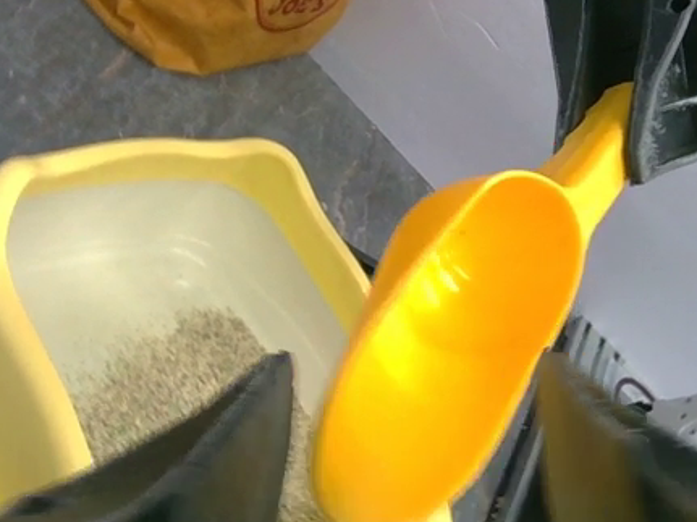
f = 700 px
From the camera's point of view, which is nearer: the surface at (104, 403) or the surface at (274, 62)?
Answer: The surface at (104, 403).
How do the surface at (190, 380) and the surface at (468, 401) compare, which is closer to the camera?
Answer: The surface at (468, 401).
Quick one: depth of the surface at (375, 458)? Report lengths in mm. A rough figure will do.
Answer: 154 millimeters.
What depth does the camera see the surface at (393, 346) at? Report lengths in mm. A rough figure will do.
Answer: 167 millimeters.
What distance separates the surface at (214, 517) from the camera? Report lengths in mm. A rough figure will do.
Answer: 89 millimeters.
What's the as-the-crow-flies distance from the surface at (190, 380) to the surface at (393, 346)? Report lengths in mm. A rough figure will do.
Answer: 404 millimeters.
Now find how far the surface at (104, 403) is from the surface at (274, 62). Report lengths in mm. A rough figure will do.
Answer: 474 millimeters.
